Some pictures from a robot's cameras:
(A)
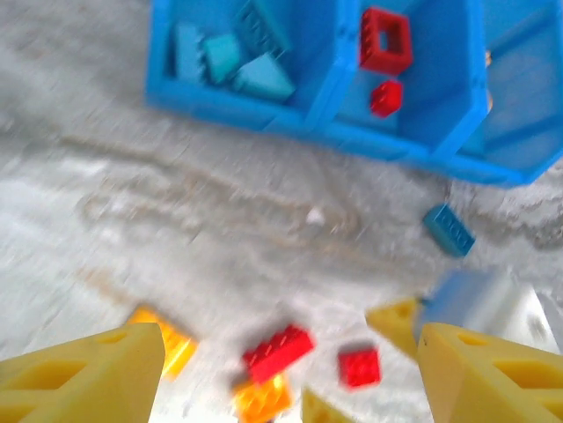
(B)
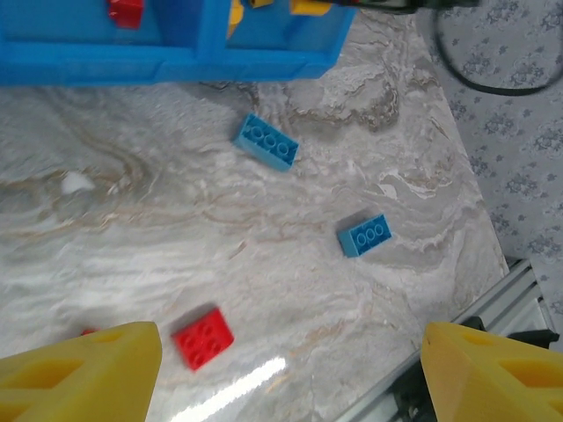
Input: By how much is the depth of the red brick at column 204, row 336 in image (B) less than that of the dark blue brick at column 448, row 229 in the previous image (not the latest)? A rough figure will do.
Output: 5 inches
